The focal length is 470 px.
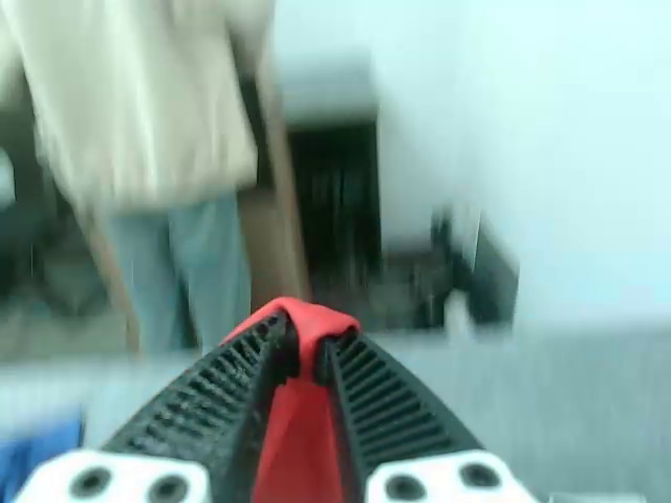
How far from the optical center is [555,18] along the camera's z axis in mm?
915

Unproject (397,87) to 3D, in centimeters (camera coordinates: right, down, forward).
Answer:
(25.1, -58.0, 174.6)

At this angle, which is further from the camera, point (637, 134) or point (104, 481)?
point (637, 134)

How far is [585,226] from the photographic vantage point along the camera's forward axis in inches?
34.95

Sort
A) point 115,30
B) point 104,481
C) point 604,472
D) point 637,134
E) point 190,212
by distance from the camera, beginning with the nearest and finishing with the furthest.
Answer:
point 104,481 → point 604,472 → point 637,134 → point 115,30 → point 190,212

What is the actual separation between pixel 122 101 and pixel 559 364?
898 mm

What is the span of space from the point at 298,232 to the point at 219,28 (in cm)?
63.7

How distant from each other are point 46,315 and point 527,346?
2.179m

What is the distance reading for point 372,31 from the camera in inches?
65.84

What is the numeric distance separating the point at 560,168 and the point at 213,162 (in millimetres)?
721

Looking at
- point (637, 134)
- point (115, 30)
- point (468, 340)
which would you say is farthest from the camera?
point (115, 30)

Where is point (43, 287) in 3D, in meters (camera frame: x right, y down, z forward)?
(-1.213, 0.177, 2.033)

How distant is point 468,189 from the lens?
1.615m

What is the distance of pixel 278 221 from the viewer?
4.282ft

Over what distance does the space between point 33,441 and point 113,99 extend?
66.9cm

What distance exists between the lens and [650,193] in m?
0.693

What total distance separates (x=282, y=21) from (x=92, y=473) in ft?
6.070

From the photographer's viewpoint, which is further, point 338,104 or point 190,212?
point 338,104

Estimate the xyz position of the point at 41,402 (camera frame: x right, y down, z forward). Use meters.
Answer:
(-0.364, 0.198, 0.604)

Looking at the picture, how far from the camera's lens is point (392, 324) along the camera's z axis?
1725 millimetres

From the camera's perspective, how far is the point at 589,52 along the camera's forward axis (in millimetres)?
808

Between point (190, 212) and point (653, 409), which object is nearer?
point (653, 409)

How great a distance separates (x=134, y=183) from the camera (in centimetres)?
102.5
